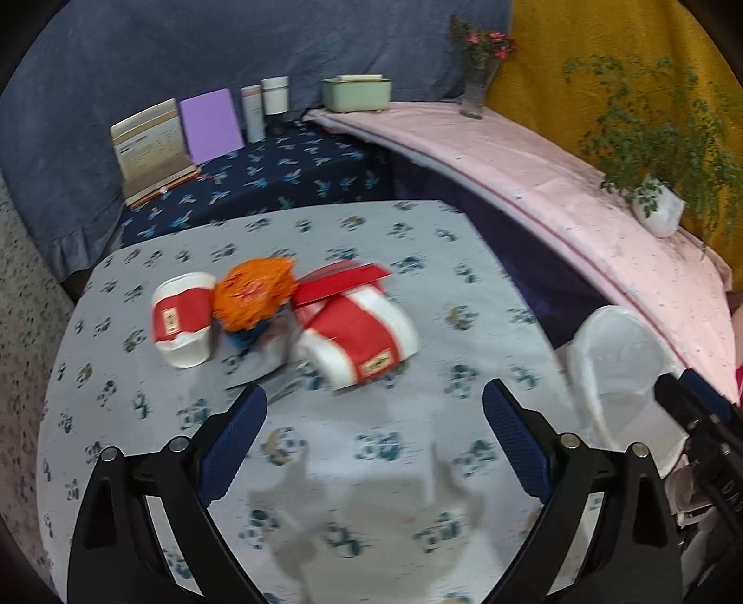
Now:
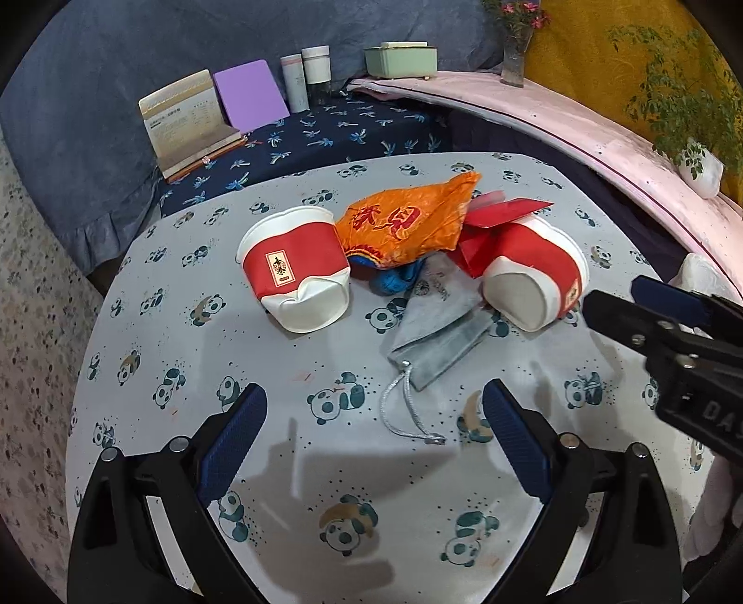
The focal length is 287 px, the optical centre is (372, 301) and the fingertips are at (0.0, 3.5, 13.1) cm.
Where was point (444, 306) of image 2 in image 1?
[259, 363]
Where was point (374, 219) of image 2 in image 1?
[234, 287]
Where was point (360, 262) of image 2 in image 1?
[219, 322]
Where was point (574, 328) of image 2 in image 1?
[387, 390]
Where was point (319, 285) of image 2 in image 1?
[187, 339]
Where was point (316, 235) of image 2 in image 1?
[195, 298]
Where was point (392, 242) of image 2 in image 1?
[236, 310]
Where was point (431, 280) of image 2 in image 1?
[260, 341]
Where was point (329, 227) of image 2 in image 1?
[205, 292]
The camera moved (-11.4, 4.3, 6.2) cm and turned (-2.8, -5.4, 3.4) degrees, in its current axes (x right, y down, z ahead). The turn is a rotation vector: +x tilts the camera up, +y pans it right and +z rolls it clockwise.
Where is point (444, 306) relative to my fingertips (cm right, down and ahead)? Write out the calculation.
Match in image 1: (259, 363)
Lens distortion: too large to triangulate
Depth ≈ 17.1 cm
Right of the camera = (x − centre x) × depth / focal length = (444 − 372) × 17.1 / 287 = 4.3 cm
Down from the camera = (y − centre y) × depth / focal length = (306 − 301) × 17.1 / 287 = 0.3 cm
Offset = (right, down, depth) − fingertips = (4.3, 0.3, 17.1) − (0.0, 3.5, 13.1) = (4.3, -3.2, 4.0) cm
Between the fingers? no
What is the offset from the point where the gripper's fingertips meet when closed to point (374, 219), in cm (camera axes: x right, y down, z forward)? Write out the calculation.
Match in image 1: (234, 287)
Lens distortion: too large to triangulate
Depth ≈ 20.9 cm
Right of the camera ≈ 0.1 cm
Down from the camera ≈ -6.2 cm
Offset = (right, down, depth) − fingertips = (0.1, -6.2, 20.9) − (0.0, 3.5, 13.1) = (0.1, -9.7, 7.8) cm
Between the fingers? no
